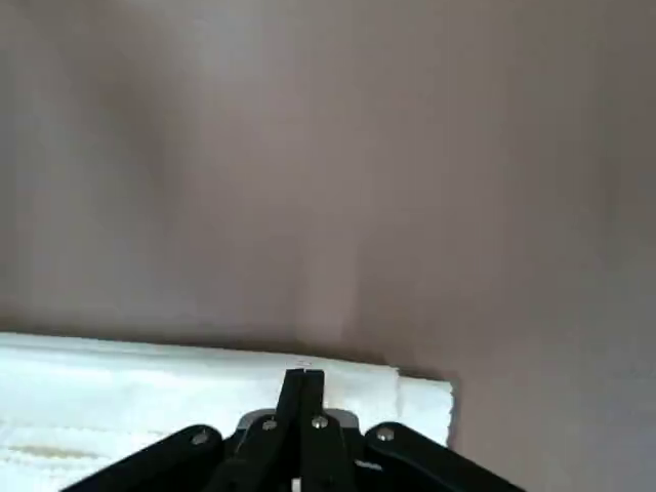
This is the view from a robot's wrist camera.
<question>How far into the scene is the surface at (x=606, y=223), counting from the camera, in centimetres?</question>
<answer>It's about 17.1 cm away.</answer>
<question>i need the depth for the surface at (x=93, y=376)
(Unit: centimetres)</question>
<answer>About 17.5 cm.</answer>
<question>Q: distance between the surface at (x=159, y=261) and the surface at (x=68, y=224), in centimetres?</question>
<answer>Looks like 5.2 cm.</answer>
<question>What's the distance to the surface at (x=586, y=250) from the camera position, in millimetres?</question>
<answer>About 171 mm from the camera.</answer>
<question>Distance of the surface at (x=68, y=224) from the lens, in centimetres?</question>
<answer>About 19.6 cm.</answer>
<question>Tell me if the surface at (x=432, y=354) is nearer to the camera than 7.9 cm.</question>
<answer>No</answer>
